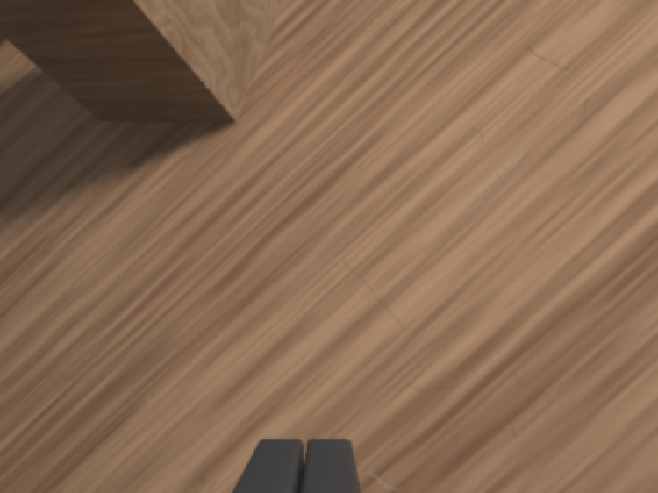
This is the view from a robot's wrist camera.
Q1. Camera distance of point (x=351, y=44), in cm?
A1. 21.3 cm.

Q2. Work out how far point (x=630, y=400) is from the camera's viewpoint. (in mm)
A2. 129 mm.

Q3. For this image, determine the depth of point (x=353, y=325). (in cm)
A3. 16.5 cm.

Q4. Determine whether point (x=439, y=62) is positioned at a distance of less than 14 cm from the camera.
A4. No.

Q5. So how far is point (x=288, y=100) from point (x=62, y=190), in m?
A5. 0.097 m.

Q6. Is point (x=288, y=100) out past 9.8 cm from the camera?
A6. Yes.

